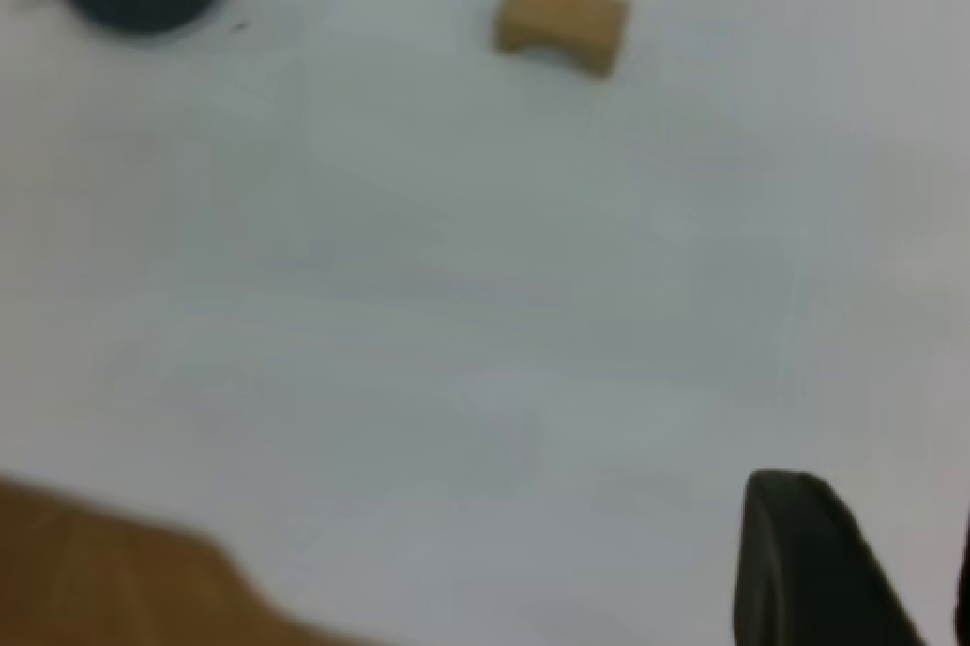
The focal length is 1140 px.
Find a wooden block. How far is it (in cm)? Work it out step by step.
Position in the image: (541, 14)
Opposite edges: (499, 9), (621, 39)
Size in pixels = sqrt((621 - 499)^2 + (39 - 9)^2) = 126 px
Physical size ≈ 6.0 cm
Distance = focal length * physical size / size in pixels = 1140 * 6.0 / 126 = 54.3 cm
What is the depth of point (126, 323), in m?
0.495
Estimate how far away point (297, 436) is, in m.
0.475
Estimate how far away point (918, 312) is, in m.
0.503
